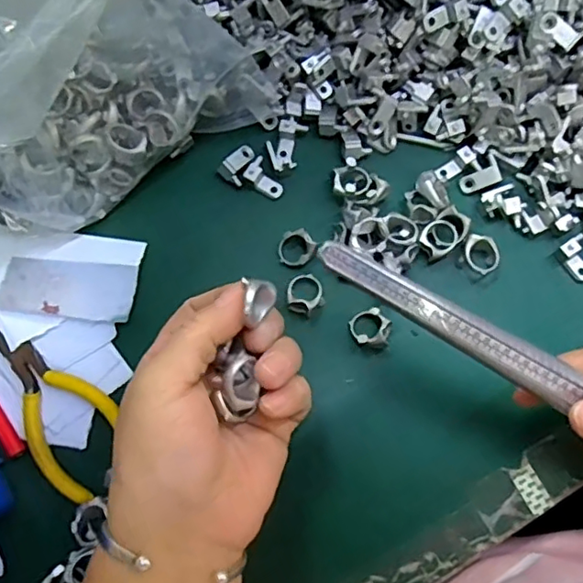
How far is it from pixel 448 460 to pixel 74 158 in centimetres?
25.5

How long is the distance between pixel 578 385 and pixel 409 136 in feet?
0.576

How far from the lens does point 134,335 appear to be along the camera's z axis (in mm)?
319

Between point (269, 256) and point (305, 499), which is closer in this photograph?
point (305, 499)

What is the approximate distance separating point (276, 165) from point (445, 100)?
0.354ft

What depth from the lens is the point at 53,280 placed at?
32.2cm

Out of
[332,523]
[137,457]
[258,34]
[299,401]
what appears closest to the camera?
[137,457]

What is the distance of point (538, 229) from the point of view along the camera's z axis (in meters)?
0.330

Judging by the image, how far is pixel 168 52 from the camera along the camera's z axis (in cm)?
32.9

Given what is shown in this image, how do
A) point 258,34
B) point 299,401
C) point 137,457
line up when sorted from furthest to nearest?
point 258,34 > point 299,401 > point 137,457

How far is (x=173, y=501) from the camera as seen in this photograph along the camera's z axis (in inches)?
8.33

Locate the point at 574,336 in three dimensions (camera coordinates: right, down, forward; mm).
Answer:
(159, 25, 325)

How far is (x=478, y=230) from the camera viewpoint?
33.7cm

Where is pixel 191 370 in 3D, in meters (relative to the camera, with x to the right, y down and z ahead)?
(-0.039, 0.031, 0.223)

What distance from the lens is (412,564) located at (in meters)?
0.294

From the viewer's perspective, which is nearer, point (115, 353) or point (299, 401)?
point (299, 401)

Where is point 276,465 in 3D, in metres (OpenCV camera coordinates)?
(-0.006, 0.074, 0.246)

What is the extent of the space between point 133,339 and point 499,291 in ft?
0.685

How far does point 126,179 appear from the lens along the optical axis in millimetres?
328

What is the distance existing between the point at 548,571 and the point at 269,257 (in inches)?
8.28

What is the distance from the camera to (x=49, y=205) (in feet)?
1.037

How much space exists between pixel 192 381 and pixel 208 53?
0.671ft

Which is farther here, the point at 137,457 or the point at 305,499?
the point at 305,499
